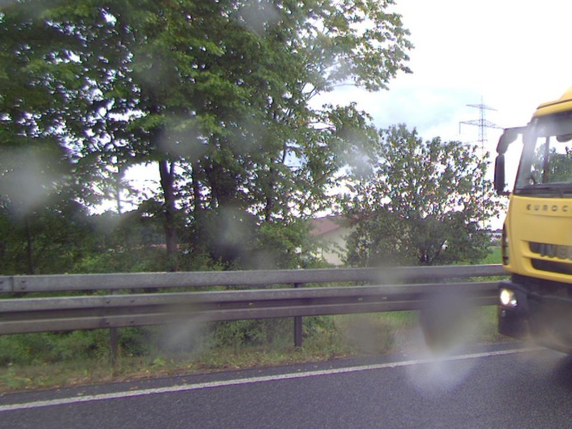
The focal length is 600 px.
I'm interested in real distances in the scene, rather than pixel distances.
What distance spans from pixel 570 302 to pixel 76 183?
34.2 feet

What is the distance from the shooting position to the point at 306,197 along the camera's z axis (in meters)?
11.9

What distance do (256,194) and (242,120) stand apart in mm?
1592

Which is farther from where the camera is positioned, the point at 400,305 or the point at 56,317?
the point at 400,305

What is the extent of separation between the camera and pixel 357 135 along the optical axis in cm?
1194

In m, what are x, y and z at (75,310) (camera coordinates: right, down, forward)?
(-1.97, 0.89, 6.17)

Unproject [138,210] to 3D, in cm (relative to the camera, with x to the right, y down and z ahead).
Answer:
(-217, -6, 961)

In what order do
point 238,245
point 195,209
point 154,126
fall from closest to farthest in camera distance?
point 154,126 → point 195,209 → point 238,245

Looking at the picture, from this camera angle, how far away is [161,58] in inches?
324

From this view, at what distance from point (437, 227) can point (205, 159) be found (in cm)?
2222

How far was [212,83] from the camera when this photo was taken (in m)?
8.00

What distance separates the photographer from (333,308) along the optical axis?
6994 millimetres

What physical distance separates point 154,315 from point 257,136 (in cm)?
474

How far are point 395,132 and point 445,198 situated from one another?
19.9 feet

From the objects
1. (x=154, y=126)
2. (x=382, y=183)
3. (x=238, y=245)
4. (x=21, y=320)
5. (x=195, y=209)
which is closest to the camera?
(x=21, y=320)

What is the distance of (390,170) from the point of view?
104 ft

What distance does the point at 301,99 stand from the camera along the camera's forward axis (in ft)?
38.1

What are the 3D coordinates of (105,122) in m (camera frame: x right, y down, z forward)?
(-2.48, -1.24, 9.02)

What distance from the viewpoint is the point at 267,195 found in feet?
37.8

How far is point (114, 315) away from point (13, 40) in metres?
4.43

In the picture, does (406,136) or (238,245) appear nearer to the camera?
(238,245)

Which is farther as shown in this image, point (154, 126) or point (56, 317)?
point (154, 126)

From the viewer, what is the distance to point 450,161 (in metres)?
32.7
